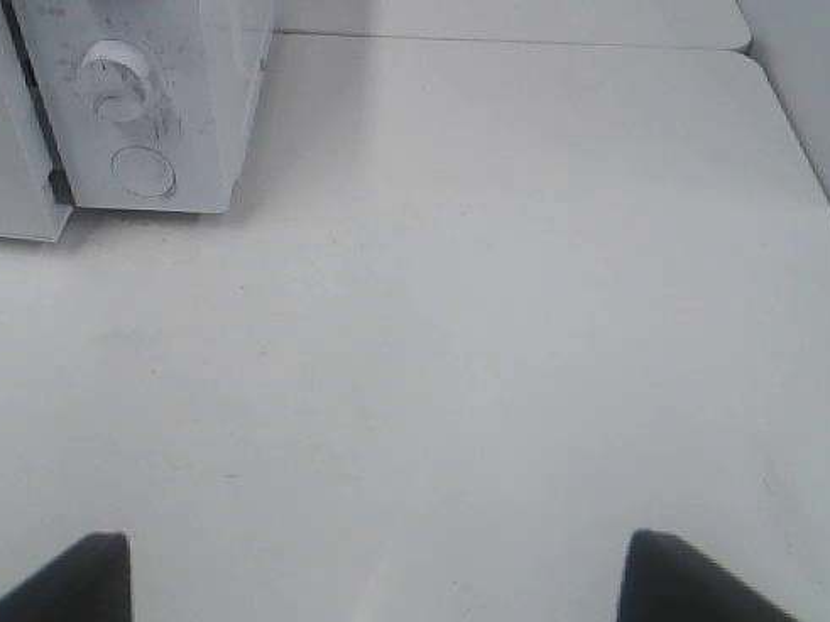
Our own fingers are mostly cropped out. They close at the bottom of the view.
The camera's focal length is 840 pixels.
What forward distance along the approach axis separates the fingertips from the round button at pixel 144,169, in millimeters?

399

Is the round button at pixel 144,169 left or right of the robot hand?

left

